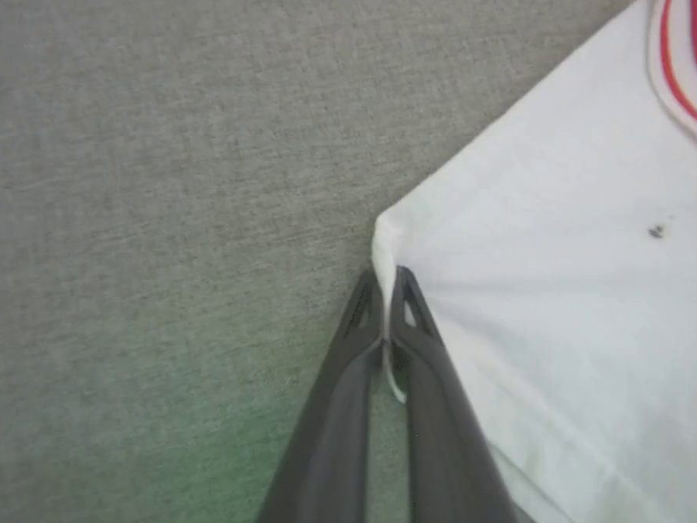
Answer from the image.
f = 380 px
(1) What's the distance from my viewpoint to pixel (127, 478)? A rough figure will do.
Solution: 90 mm
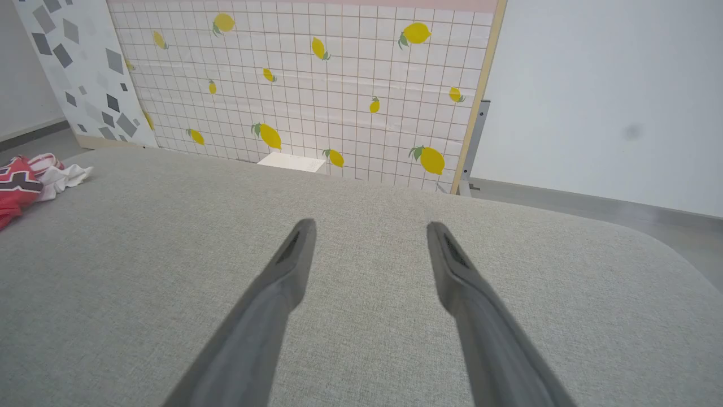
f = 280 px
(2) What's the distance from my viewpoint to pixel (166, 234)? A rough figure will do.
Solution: 317 mm
